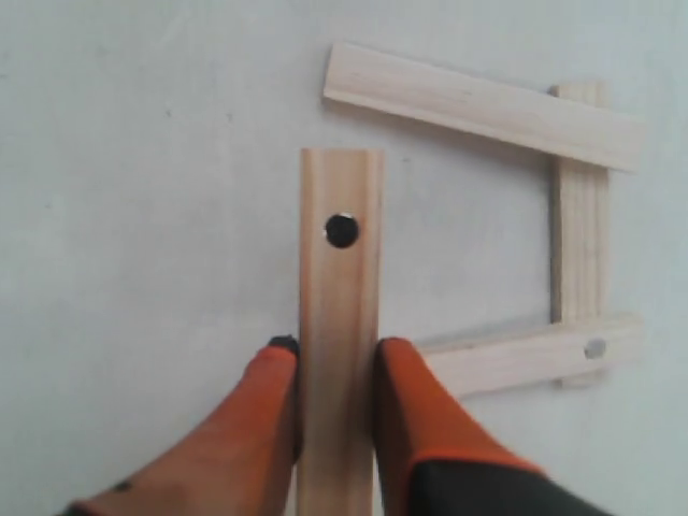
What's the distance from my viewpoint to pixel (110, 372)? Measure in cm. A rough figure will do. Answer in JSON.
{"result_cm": 17}

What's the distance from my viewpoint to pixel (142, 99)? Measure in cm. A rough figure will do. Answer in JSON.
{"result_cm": 16}

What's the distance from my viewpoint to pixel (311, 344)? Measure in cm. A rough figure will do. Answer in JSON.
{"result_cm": 10}

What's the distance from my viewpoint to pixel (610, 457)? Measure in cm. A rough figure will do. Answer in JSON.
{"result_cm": 22}

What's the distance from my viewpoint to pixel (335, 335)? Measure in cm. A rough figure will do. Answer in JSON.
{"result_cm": 10}

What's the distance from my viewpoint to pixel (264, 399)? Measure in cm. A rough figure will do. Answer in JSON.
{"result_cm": 9}

